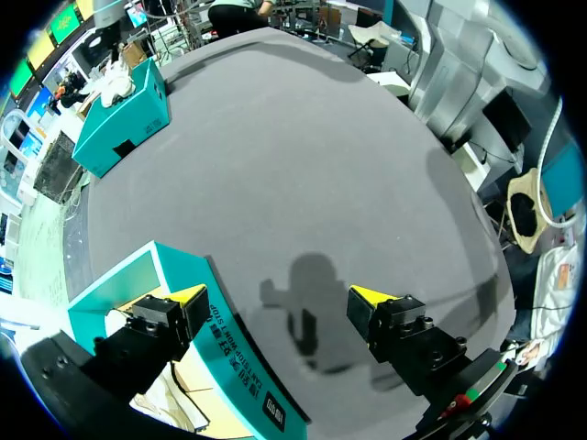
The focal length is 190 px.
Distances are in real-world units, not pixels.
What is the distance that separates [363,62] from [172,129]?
1.935m

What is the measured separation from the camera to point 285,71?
46.3 centimetres

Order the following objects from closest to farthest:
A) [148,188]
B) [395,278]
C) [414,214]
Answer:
1. [395,278]
2. [414,214]
3. [148,188]

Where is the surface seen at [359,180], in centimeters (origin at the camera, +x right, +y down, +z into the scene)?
(13.3, -7.3, 33.9)

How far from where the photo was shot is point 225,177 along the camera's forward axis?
352mm

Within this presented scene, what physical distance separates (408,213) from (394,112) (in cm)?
29.0

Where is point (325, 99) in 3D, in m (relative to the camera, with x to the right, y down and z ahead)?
(0.094, -0.300, 0.413)

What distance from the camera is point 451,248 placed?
288mm

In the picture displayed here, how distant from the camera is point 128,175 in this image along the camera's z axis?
37.3 cm

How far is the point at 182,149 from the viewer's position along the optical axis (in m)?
0.382

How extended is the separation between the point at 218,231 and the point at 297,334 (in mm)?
214

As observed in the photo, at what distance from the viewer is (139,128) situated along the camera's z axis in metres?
0.364

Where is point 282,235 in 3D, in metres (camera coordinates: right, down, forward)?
(-0.009, 0.025, 0.314)

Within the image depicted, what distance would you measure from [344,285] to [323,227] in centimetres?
10.0

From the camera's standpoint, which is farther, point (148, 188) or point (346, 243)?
point (148, 188)

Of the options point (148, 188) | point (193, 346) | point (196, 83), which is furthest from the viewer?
point (196, 83)

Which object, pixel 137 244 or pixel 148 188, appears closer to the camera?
pixel 137 244

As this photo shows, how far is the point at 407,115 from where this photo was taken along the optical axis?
0.396 metres

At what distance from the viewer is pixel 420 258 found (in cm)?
28.9

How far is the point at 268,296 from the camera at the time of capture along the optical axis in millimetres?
284

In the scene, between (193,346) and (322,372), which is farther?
(322,372)

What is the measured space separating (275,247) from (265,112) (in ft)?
1.027

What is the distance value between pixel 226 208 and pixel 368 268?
26.3 cm
